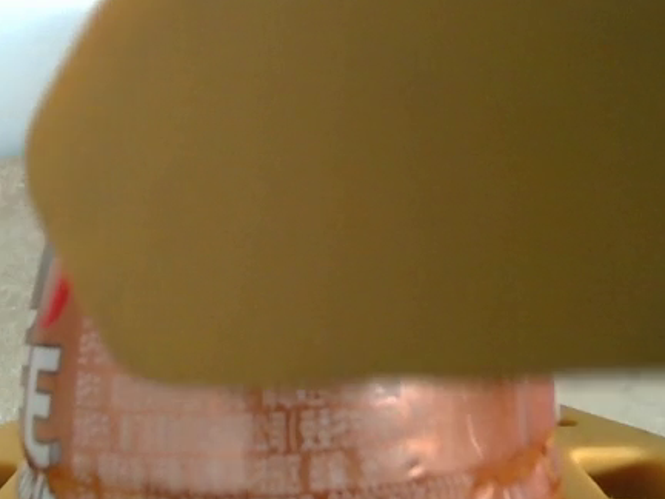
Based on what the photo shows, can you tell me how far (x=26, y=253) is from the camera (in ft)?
1.643

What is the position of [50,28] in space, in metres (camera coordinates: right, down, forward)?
(-0.280, -0.218, 0.559)

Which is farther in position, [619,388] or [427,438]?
[619,388]

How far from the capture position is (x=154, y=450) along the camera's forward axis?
0.184 feet

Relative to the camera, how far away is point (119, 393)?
0.191 ft

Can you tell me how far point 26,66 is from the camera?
0.567 metres

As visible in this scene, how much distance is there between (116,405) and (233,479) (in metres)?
0.014

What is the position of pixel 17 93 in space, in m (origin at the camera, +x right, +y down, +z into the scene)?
(-0.320, -0.158, 0.577)

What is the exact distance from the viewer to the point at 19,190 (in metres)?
0.561

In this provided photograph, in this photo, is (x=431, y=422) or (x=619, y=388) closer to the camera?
(x=431, y=422)

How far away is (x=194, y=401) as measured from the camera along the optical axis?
0.057m

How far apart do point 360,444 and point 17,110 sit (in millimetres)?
646

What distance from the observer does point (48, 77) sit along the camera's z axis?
23.16 inches

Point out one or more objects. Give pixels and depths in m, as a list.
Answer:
- copper-coloured bottle (296,482): 0.054 m

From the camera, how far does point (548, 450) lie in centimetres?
7.0

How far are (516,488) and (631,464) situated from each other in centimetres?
2.1

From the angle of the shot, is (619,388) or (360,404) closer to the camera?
(360,404)

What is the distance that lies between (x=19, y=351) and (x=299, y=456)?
17.29 inches
